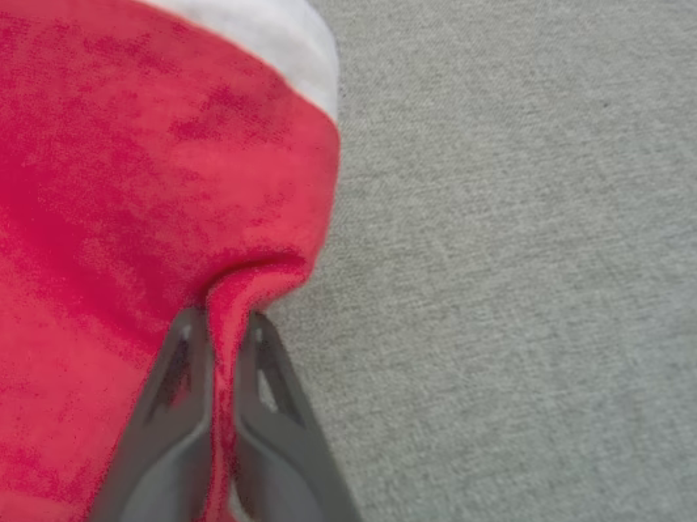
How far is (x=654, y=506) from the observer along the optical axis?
132mm

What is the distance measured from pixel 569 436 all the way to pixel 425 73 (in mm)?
106

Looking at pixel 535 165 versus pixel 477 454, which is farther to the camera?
pixel 535 165

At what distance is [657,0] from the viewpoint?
0.242 meters

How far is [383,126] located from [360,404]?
0.261ft

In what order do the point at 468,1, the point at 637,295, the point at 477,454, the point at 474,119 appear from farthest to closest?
the point at 468,1 → the point at 474,119 → the point at 637,295 → the point at 477,454

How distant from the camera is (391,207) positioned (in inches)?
6.32

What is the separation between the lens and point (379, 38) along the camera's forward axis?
0.656ft

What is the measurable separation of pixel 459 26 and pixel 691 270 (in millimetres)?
96

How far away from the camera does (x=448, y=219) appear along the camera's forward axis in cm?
16.2

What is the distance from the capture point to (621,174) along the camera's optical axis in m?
0.183

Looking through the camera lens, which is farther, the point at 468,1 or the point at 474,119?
the point at 468,1

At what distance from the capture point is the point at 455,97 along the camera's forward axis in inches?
7.46

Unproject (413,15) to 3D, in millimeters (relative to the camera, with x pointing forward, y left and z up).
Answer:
(211, -19, 76)

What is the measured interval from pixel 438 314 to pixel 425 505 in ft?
0.134

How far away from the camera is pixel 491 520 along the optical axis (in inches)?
4.85

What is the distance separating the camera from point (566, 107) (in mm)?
195

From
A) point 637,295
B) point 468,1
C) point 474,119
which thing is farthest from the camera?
point 468,1

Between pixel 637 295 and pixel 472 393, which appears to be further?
pixel 637 295

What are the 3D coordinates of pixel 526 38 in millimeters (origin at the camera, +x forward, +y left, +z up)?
(213, -52, 67)

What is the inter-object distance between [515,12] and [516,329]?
0.392ft

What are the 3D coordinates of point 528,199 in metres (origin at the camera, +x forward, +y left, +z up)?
(0.171, -0.042, 0.015)

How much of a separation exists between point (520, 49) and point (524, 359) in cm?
10.7
